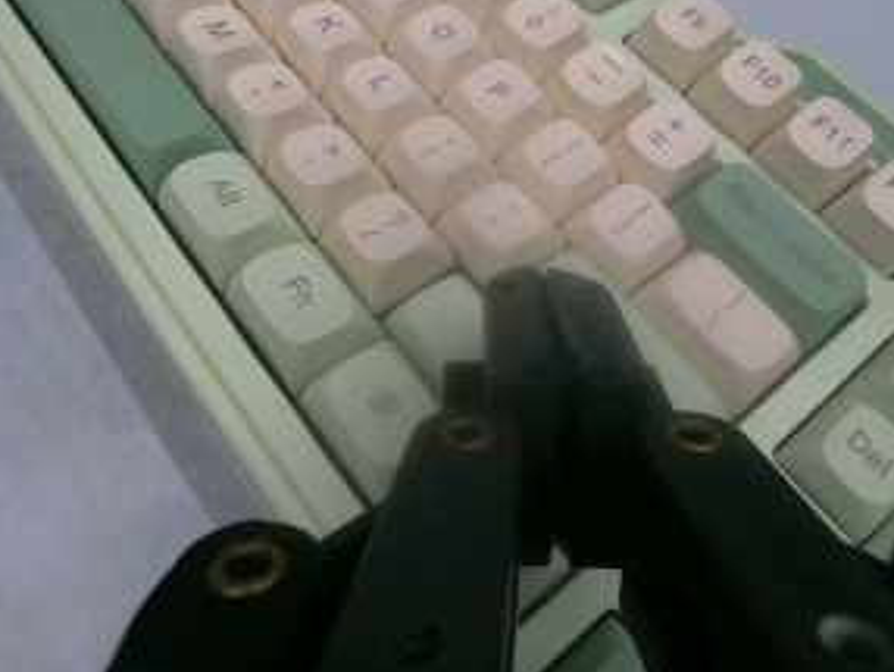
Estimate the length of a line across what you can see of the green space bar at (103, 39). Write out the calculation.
True size ≈ 1.8 cm
Edge pixels: (59, 72), (132, 18)
Size in the image = √((132 − 59)² + (72 − 18)²) = 91 px
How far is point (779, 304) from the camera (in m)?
0.12
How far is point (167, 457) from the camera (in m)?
0.12
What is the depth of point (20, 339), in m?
0.13
